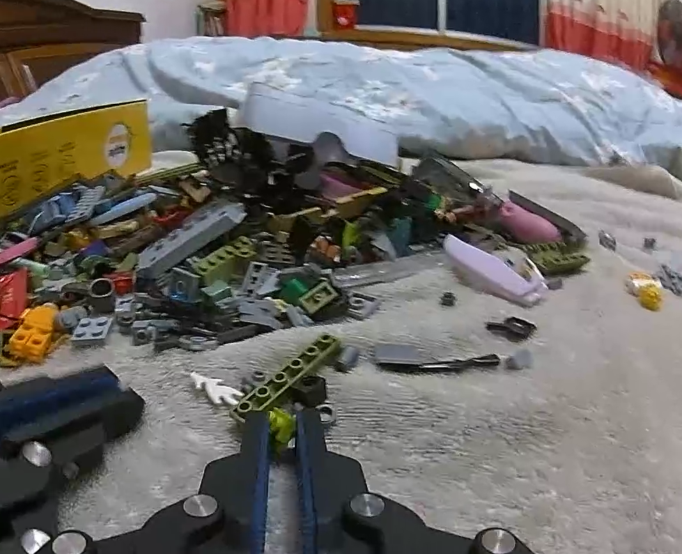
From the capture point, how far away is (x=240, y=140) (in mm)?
242

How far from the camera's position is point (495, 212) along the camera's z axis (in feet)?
0.879

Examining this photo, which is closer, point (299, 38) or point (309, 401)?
point (309, 401)

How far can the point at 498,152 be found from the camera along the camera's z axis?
0.541 metres

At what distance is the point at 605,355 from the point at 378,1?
2954 mm

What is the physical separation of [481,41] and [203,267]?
2.745m

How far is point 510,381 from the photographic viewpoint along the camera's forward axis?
5.66 inches

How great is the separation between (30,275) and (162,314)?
0.094 metres

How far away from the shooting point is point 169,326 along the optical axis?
0.160m

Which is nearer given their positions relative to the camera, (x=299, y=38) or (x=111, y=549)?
(x=111, y=549)

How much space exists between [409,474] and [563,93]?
694mm

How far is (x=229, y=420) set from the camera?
126mm

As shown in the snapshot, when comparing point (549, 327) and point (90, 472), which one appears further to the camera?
point (549, 327)

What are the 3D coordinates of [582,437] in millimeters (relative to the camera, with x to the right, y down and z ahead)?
(83, 50, 119)

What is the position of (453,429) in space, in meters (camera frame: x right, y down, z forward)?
(0.036, 0.047, 0.125)

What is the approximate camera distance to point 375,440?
12.1 centimetres

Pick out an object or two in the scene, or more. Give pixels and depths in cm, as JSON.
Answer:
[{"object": "olive studded bar", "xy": [291, 377], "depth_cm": 13.9}, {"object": "light blue duvet", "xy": [409, 88], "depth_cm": 60.6}]

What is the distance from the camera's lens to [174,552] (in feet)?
0.193
